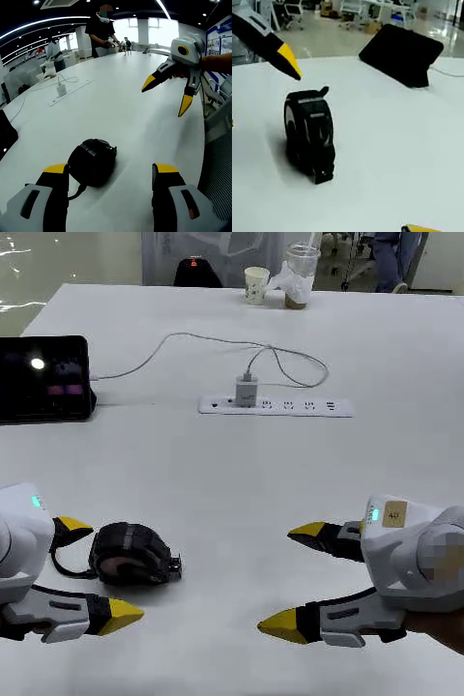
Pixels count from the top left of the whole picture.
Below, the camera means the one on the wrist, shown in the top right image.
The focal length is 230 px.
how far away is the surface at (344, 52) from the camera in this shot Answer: Around 318.5 cm.
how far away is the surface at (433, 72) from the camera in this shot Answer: Around 69.7 cm.
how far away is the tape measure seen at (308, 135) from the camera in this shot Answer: Around 25.1 cm.
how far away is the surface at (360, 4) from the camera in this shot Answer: Around 487.5 cm.
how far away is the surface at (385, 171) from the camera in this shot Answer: Around 29.9 cm.
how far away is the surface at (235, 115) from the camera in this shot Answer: Around 35.9 cm.
